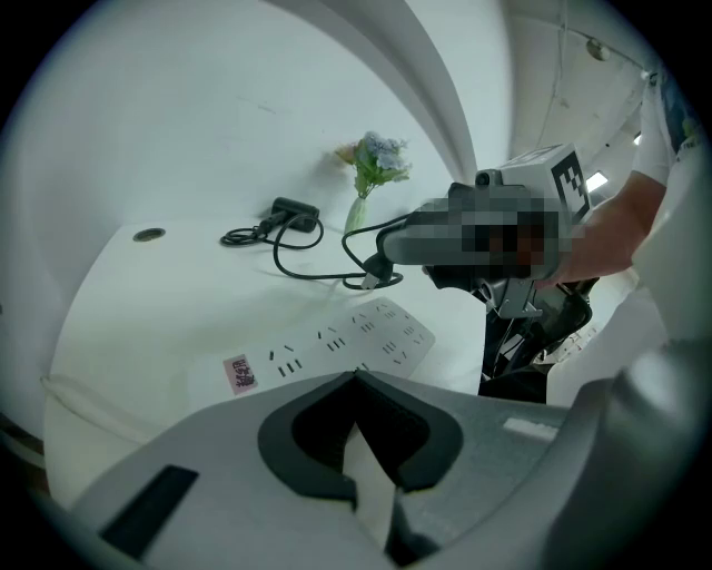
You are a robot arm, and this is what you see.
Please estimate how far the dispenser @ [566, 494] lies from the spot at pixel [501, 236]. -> I can't see the dispenser here.
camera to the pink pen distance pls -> I can't find the pink pen in this picture.
